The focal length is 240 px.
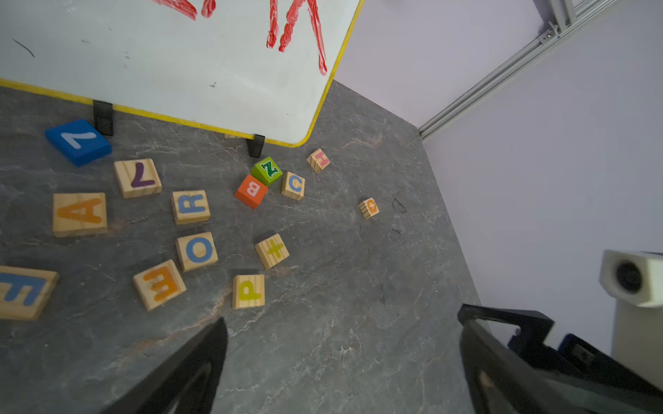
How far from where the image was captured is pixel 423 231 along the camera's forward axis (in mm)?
561

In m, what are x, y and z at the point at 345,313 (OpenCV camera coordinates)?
(0.021, 0.141, 0.342)

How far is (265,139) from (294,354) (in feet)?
0.853

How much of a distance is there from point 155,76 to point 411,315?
1.565 ft

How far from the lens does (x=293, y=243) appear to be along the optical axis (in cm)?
33.2

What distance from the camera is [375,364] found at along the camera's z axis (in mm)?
340

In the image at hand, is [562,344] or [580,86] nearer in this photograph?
[562,344]

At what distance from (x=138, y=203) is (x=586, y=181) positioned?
832 mm

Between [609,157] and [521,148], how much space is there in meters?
0.162

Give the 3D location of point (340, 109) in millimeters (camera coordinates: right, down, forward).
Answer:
(20, -205, 534)

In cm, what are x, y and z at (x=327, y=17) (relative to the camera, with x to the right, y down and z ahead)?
(-0.4, -20.7, 27.6)

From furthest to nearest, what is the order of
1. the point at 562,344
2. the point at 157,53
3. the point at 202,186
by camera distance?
the point at 202,186 > the point at 157,53 > the point at 562,344

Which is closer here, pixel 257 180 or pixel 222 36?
pixel 222 36

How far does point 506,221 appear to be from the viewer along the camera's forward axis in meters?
0.638

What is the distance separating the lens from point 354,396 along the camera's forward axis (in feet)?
0.995

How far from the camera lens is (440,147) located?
77.4cm

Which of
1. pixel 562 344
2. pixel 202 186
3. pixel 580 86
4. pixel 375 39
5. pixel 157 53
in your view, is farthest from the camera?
pixel 580 86

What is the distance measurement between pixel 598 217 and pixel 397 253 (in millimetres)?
471

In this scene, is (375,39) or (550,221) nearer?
(375,39)

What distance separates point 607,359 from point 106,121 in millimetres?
440

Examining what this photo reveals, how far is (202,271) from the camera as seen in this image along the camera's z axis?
253 millimetres

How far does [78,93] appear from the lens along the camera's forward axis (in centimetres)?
22.2

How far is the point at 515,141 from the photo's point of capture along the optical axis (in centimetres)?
63.4
